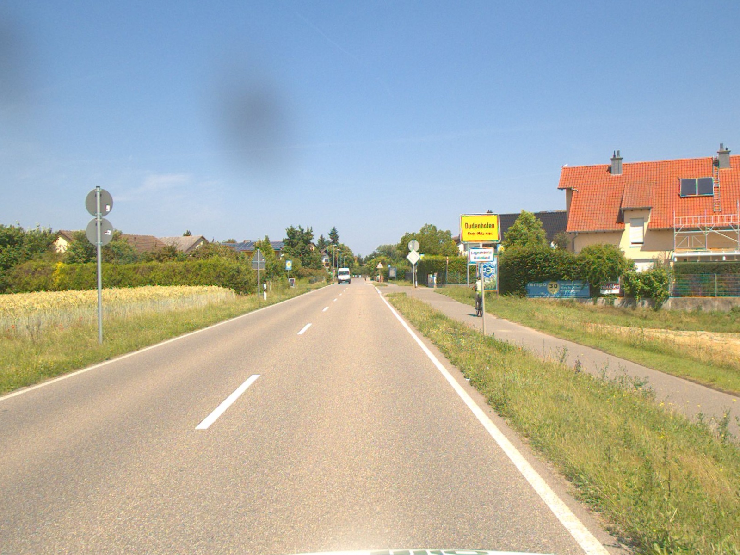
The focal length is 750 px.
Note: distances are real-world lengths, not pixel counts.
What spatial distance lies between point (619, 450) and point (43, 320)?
15905 mm

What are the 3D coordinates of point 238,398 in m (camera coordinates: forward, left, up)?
(9.46, 1.66, -1.45)

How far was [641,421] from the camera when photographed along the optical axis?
7.79 meters

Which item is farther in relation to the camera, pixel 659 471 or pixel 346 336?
pixel 346 336

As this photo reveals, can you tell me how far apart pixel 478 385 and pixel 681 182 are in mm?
50399

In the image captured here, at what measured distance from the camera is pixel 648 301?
44204mm

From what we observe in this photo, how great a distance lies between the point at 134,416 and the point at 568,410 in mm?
4817

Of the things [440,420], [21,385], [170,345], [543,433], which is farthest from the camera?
[170,345]

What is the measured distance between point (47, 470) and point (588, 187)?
5633 cm

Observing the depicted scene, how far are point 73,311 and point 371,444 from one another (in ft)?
51.1

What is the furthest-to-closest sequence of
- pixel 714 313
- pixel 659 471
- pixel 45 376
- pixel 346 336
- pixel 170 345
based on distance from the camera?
pixel 714 313 → pixel 346 336 → pixel 170 345 → pixel 45 376 → pixel 659 471

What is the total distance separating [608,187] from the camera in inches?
2270

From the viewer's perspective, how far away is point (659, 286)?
143 ft

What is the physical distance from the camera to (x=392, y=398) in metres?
9.53

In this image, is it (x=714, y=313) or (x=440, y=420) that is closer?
(x=440, y=420)

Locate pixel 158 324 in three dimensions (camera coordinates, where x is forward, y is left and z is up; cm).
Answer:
(2282, 641, -137)

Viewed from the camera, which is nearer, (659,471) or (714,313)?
(659,471)

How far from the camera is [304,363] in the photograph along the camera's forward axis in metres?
13.2

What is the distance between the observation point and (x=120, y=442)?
704cm

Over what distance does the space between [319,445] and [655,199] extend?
174 ft

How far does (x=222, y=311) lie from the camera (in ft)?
107

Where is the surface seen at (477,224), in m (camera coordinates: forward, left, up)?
(17.52, -2.54, 1.20)

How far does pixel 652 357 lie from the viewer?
1705 cm
